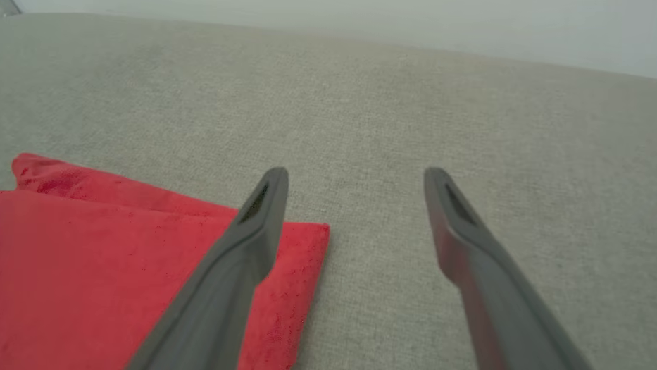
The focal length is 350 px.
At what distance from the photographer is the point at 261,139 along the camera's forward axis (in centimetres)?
29.3

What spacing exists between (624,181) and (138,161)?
1.265 ft

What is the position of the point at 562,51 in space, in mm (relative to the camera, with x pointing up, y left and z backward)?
(214, -377, -514)

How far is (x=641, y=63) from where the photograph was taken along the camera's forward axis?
1.607 feet

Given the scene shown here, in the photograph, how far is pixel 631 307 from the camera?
0.195 metres

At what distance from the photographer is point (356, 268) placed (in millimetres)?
220

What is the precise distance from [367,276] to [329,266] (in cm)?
2.4

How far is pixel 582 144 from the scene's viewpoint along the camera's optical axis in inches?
10.99

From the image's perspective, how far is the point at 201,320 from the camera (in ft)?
0.218

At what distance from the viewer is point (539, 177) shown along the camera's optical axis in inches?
10.11

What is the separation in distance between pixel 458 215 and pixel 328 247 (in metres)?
0.150

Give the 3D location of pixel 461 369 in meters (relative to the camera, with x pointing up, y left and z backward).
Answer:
(-0.098, -0.071, -0.184)

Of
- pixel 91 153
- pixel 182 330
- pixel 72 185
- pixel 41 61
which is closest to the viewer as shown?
pixel 182 330

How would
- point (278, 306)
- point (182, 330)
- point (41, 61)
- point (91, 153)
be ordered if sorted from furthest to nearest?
point (41, 61) > point (91, 153) > point (278, 306) > point (182, 330)

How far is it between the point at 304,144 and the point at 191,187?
0.302 ft

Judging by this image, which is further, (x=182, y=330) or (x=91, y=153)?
(x=91, y=153)

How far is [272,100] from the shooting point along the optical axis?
328 mm

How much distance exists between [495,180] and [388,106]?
0.117m

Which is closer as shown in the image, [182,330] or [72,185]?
[182,330]

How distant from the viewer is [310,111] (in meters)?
0.314

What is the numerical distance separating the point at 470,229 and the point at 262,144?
231 mm

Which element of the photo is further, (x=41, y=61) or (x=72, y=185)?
(x=41, y=61)

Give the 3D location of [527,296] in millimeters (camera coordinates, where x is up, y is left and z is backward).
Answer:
(-22, -39, -66)
